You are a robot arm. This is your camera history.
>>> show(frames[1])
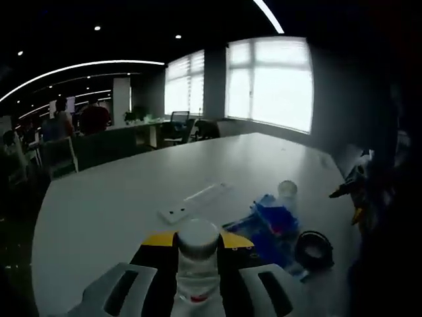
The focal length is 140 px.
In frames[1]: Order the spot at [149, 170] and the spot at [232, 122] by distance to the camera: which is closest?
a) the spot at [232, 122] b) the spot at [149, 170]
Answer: b)
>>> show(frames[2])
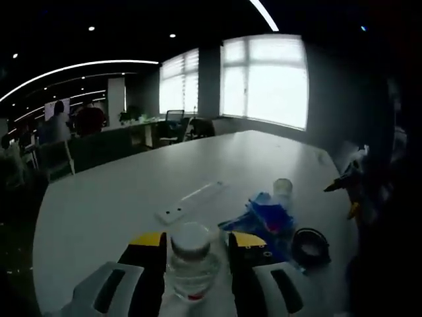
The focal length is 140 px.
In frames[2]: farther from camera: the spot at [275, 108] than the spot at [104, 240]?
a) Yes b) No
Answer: a)
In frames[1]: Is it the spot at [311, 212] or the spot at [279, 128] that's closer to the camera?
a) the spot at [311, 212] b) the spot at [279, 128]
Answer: a)
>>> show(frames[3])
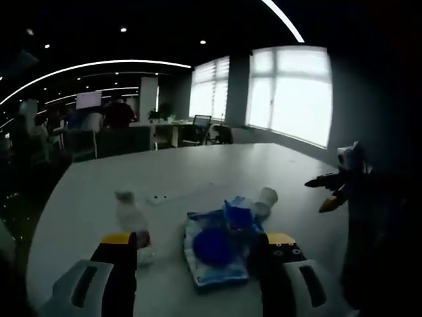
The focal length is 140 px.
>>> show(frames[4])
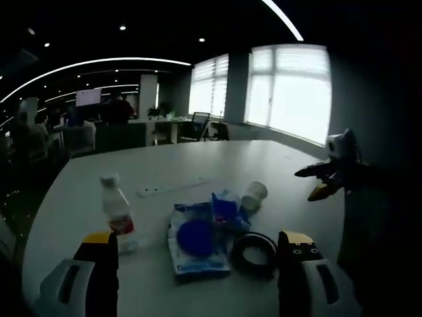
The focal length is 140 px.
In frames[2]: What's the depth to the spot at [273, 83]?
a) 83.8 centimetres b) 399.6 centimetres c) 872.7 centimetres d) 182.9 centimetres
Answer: d)
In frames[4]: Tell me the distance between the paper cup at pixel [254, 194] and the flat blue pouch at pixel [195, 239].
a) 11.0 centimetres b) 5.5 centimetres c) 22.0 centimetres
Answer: c)
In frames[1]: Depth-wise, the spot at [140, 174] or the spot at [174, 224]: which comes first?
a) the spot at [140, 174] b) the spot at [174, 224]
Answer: b)
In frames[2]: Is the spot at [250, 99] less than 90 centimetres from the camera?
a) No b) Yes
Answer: a)
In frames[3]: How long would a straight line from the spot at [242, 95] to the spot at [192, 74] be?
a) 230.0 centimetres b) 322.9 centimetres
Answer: a)
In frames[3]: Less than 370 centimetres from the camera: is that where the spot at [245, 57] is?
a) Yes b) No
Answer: a)
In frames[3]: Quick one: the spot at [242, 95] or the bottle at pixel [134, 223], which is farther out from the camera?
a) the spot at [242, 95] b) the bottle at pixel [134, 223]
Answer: a)
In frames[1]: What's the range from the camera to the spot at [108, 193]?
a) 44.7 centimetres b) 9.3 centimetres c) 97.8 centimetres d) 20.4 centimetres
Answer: a)
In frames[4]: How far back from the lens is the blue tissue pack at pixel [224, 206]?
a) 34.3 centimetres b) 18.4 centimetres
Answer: a)
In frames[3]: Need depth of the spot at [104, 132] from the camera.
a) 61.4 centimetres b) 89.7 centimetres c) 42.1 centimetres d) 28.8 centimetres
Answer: b)
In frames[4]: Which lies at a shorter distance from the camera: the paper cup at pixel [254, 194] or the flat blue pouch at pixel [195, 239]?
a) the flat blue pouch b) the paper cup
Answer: a)
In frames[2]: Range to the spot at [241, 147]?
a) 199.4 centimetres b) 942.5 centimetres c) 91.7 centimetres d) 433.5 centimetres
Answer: c)
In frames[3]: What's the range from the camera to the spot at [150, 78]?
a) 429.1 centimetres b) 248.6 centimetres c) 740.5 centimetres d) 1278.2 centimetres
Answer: a)
